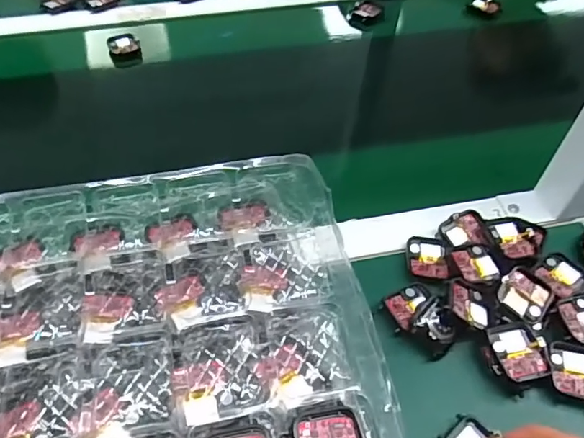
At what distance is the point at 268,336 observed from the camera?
0.302m

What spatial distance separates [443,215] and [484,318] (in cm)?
10.7

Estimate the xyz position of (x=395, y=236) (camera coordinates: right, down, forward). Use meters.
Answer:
(0.093, 0.016, 0.476)

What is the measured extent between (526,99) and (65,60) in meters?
1.064

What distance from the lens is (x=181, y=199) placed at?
0.362 meters

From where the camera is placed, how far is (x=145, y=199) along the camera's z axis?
36.0 cm

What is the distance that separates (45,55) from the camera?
3.245ft

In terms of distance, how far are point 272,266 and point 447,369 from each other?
172mm

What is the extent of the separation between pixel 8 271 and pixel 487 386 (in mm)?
344

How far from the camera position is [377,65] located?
868 millimetres

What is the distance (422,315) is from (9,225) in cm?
30.7

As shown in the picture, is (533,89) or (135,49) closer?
(135,49)

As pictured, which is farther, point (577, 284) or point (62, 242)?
point (577, 284)

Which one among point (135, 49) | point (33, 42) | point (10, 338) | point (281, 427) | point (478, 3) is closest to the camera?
point (281, 427)

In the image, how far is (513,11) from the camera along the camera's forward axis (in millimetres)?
1228

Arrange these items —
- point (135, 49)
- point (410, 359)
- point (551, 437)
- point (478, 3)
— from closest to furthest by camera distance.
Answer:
point (551, 437) < point (410, 359) < point (135, 49) < point (478, 3)

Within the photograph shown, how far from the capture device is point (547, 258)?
46.2 cm

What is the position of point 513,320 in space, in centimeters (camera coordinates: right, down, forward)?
(17.1, 7.9, 41.2)

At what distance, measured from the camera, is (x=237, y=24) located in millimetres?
692

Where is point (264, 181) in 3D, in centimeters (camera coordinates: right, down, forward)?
(-2.0, -2.7, 37.4)

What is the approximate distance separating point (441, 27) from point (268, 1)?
270mm

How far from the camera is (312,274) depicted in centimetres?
32.4

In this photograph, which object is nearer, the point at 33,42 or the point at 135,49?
the point at 135,49
